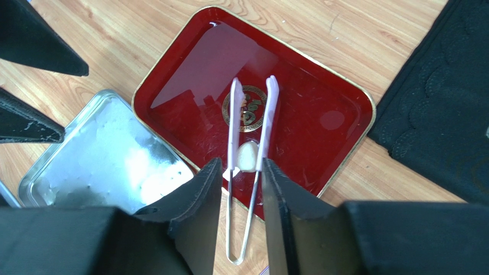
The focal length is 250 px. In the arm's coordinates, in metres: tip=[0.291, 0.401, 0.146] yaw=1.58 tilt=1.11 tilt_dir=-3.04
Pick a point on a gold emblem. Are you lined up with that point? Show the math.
Gold emblem: at (255, 96)
Spot straight below the gripper: (262, 176)
Offset right in the image ≈ -0.006 m
Offset up in the image ≈ 0.091 m
Image right, in the arm's axes = (cos(yaw), sin(yaw)) = (cos(1.58), sin(1.58)) = (-0.009, 1.000)
Image up, in the arm's axes = (-sin(yaw), cos(yaw)) = (-1.000, -0.009)
Move = offset right · image right + offset up · image up = -0.006 · (-0.009, 1.000) + 0.091 · (-1.000, -0.009) = (-0.091, -0.007) m
New position = tip + move = (0.291, 0.401) + (-0.091, -0.007) = (0.200, 0.394) m
Length of the move = √((-0.091)² + (-0.007)²) = 0.091 m
Lined up (within 0.02 m)? 0.091 ≥ 0.02, so no
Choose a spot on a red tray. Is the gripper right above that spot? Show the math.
Red tray: at (221, 49)
Spot straight below the gripper: (262, 176)
Offset right in the image ≈ -0.047 m
Offset up in the image ≈ 0.155 m
Image right, in the arm's axes = (cos(yaw), sin(yaw)) = (cos(1.58), sin(1.58)) = (-0.009, 1.000)
Image up, in the arm's axes = (-sin(yaw), cos(yaw)) = (-1.000, -0.009)
Move = offset right · image right + offset up · image up = -0.047 · (-0.009, 1.000) + 0.155 · (-1.000, -0.009) = (-0.155, -0.048) m
New position = tip + move = (0.291, 0.401) + (-0.155, -0.048) = (0.136, 0.353) m
Length of the move = √((-0.155)² + (-0.048)²) = 0.162 m
Lined up (within 0.02 m)? 0.162 ≥ 0.02, so no
